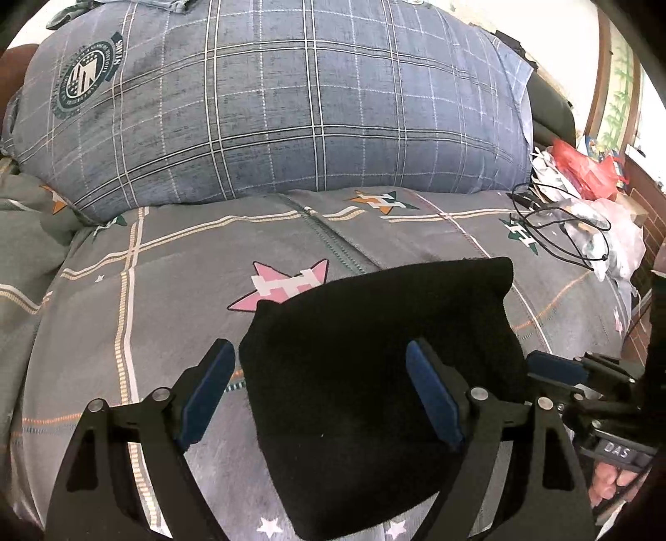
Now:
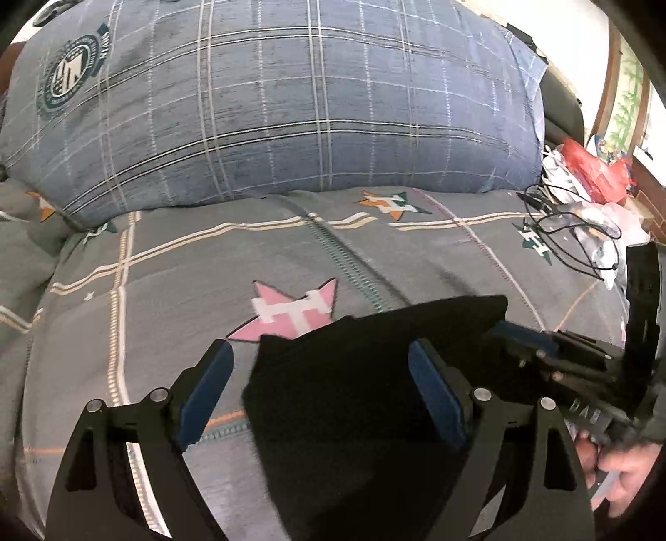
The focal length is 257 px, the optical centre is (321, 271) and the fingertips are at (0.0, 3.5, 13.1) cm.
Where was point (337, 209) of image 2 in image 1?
[331, 204]
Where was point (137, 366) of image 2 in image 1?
[143, 336]
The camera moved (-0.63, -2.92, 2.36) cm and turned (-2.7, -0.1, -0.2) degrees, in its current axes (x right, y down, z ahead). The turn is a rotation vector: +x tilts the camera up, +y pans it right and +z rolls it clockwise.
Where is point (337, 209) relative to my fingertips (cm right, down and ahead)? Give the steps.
Match in image 1: (331, 204)
Lens distortion: small
Without the rotation = (331, 204) rotated by (2.7, 0.1, 0.2) degrees = (332, 191)
Disparity in y = 191 - 209 = -18 px
Pixels from centre = 191 - 271 = -80 px
Depth = (focal length * move down - pixels from centre * move ahead) / disparity = (257 * (-2.92) - (-80) * 2.36) / (-18) = (-750.44 - (-188.8)) / (-18) = -561.64 / (-18) = 31.2 cm
Right of the camera ~ 2.0 cm
Down from the camera ~ -7.8 cm
From the fingertips = (right, down, depth) - fingertips = (2.0, -7.8, 31.2) - (0.0, 3.5, 13.1) = (2.0, -11.3, 18.1) cm
Between the fingers? no
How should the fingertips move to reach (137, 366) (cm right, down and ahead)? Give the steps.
Match in image 1: (143, 336)
Lens distortion: too large to triangulate
Depth ~ 15.4 cm
Right of the camera ~ -14.5 cm
Down from the camera ~ 7.4 cm
From the fingertips = (right, down, depth) - fingertips = (-14.5, 7.4, 15.4) - (0.0, 3.5, 13.1) = (-14.5, 3.9, 2.3) cm
Between the fingers? no
